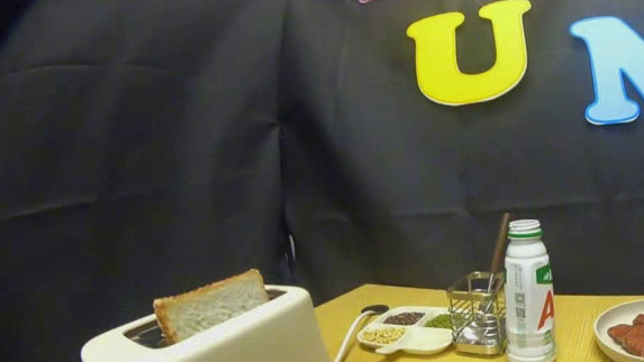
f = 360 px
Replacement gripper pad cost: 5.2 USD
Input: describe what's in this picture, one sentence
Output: A white toaster with a slice of bread sticking out sits by a wooden table holding a divided dish of beans and grains, a small wire basket, a white bottle and a plate of food, in front of a black backdrop with colorful letters.
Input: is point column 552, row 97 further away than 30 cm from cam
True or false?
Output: True.
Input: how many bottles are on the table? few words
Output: One bottle
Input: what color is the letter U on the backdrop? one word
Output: Yellow
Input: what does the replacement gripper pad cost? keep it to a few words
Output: 5.2 USD
